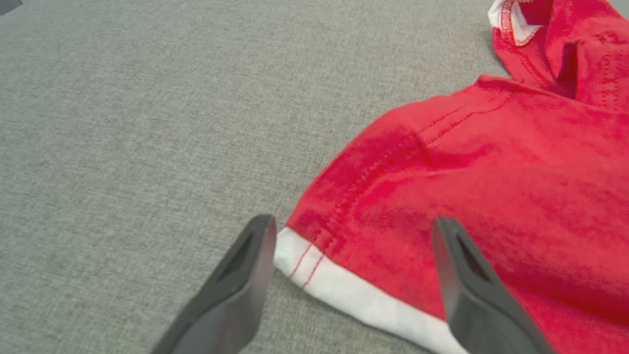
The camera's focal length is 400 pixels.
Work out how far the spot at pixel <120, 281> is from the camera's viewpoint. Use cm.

13.2

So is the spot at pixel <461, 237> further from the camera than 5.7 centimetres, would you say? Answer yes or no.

Yes.

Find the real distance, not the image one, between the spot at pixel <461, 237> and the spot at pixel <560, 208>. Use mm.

50

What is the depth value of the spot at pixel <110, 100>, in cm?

19.8

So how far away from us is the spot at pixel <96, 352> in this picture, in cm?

11.7

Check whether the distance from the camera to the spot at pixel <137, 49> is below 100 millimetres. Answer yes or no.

No.

